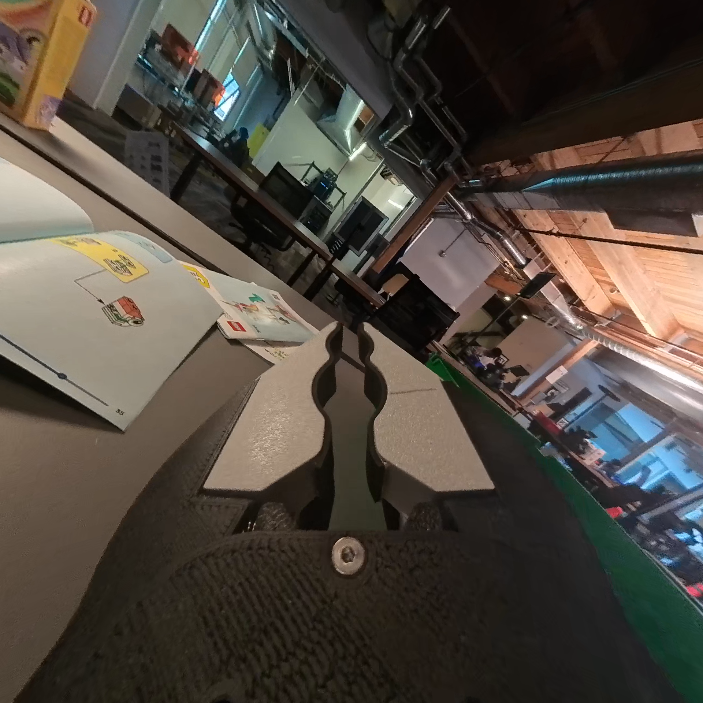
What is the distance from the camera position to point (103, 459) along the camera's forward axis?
0.129m

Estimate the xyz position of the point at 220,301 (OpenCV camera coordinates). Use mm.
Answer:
(-138, -52, 310)

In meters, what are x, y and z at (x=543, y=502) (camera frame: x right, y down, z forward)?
(0.040, 0.032, 0.062)

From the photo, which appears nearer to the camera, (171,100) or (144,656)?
(144,656)

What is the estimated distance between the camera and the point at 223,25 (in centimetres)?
464.3

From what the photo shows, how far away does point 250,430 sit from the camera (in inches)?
3.08

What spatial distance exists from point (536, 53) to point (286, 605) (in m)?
4.559

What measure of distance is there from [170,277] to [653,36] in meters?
3.843

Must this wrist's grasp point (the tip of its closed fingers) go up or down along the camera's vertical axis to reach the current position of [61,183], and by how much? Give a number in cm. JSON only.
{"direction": "up", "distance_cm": 14.7}

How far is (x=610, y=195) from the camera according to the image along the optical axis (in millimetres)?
2532

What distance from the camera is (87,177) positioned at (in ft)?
1.074

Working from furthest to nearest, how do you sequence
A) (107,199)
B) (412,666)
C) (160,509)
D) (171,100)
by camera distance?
(171,100) > (107,199) > (160,509) > (412,666)

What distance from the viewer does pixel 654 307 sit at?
15.810 ft

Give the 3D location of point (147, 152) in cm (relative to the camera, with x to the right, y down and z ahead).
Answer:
(-129.4, -125.9, 186.9)

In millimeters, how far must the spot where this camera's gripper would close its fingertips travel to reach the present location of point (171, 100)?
6475

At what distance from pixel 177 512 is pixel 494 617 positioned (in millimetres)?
59

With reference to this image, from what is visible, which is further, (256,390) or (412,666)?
(256,390)

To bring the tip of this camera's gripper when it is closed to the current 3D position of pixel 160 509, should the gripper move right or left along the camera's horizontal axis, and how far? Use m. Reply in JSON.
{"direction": "left", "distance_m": 0.039}

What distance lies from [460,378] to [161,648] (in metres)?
0.388

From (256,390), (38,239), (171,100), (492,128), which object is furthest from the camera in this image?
(171,100)

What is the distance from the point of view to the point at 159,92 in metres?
4.411

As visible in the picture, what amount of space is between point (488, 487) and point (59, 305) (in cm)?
20.9

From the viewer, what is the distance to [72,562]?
99 mm

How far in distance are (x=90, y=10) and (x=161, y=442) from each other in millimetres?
469

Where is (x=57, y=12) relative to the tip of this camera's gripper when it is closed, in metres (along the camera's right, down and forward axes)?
(-0.282, -0.312, 0.130)

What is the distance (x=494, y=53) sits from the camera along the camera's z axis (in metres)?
3.035

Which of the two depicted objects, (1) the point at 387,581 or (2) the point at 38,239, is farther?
(2) the point at 38,239
